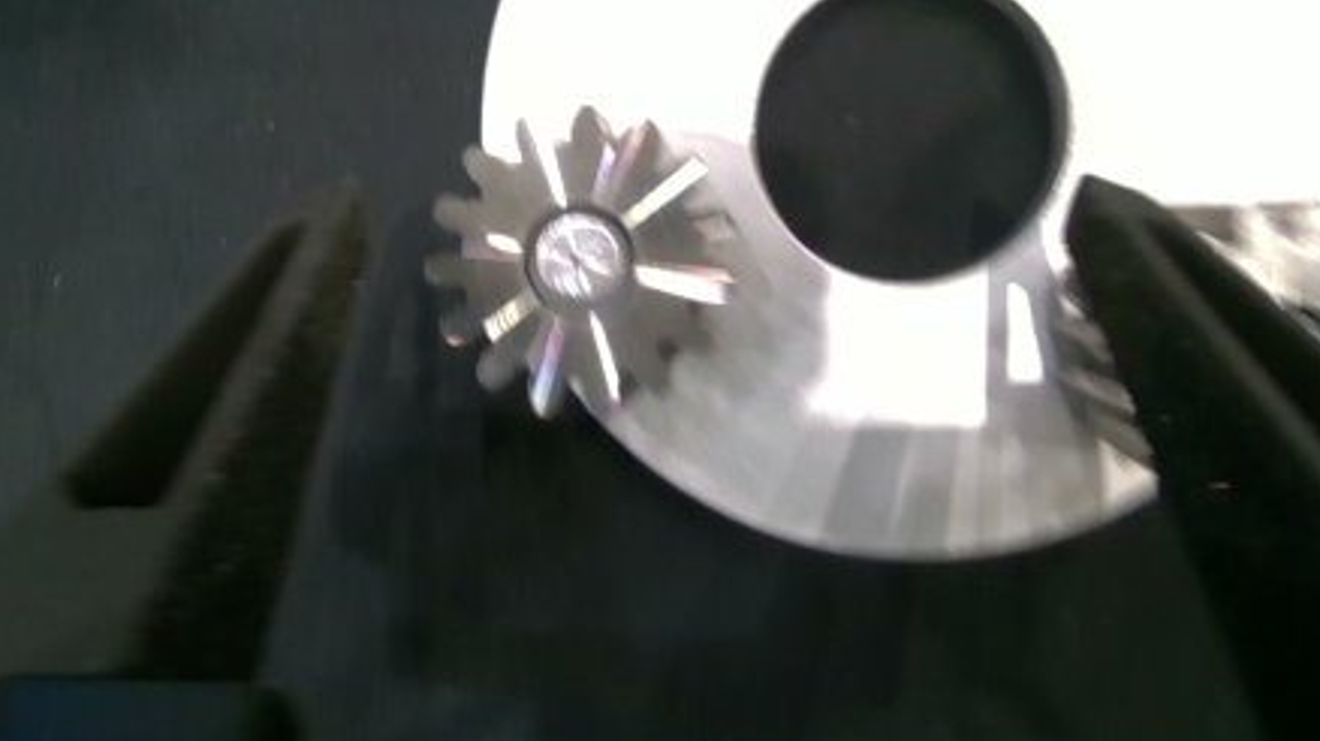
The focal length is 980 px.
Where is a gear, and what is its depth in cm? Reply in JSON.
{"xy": [589, 269], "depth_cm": 13.4}
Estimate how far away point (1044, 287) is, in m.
0.155
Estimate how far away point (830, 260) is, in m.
0.163
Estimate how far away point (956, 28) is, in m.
0.162
